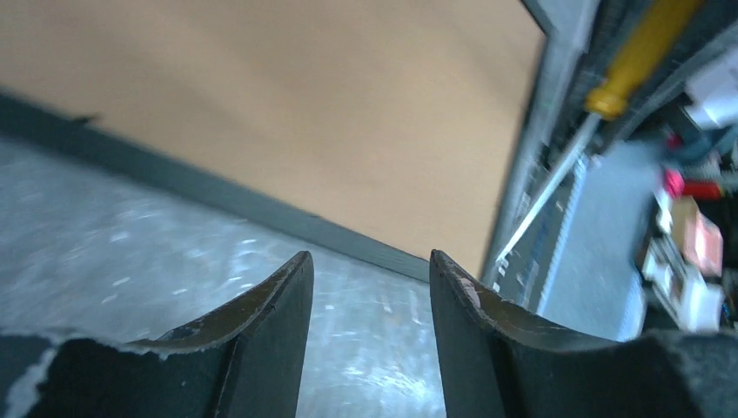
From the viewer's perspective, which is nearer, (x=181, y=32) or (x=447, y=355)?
(x=447, y=355)

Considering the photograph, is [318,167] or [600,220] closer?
[318,167]

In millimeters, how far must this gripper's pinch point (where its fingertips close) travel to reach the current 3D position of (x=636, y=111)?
128

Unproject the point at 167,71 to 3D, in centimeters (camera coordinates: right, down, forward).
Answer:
(-11.5, -7.7, 20.7)

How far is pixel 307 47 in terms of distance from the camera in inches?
10.18

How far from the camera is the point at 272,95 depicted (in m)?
0.246

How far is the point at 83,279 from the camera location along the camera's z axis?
0.207 m

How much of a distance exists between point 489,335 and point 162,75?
8.56 inches

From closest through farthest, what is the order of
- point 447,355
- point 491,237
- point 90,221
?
1. point 447,355
2. point 90,221
3. point 491,237

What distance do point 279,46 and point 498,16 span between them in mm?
262

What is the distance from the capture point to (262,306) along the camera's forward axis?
0.089 meters

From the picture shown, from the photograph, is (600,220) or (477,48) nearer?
(477,48)

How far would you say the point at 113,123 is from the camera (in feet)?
0.637

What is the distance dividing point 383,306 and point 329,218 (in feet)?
0.377

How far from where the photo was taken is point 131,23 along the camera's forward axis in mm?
195

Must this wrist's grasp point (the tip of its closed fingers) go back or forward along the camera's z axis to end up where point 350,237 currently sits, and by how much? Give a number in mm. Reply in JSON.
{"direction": "forward", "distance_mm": 140}

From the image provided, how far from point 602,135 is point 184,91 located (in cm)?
21.9

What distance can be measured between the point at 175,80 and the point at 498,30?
329mm

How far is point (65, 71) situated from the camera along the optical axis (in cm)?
18.1

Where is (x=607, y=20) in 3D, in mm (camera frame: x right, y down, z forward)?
(94, -77, 151)

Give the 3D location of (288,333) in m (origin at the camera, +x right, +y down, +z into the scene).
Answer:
(-0.023, 0.033, 0.101)

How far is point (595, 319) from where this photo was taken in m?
0.659

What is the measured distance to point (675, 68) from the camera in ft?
0.475

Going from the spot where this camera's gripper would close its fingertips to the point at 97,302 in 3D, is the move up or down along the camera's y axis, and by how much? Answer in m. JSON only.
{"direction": "down", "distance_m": 0.034}

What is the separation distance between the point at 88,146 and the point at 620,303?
859mm

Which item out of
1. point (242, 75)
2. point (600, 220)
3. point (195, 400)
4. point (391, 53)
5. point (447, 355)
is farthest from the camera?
point (600, 220)

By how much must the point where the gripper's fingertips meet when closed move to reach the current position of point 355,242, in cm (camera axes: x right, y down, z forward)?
(-1.3, 0.6, 14.3)
